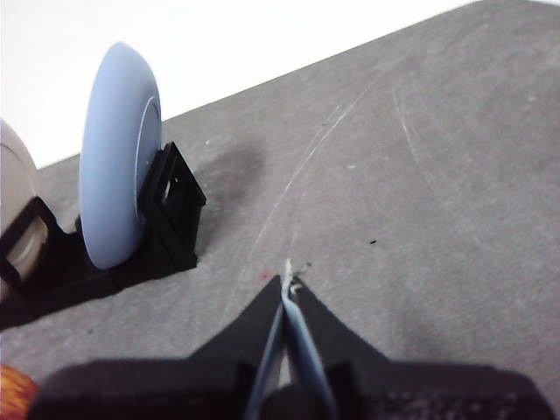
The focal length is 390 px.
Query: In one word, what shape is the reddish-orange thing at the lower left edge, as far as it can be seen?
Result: Rounded
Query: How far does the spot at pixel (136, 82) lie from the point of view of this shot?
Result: It's roughly 0.310 meters from the lens.
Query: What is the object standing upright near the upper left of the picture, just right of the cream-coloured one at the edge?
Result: It looks like a light blue plate held in a black rack.
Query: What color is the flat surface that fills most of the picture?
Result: The surface is grey.
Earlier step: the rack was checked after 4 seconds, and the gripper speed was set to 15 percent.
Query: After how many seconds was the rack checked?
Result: 4 seconds
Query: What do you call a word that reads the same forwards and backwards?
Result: A palindrome
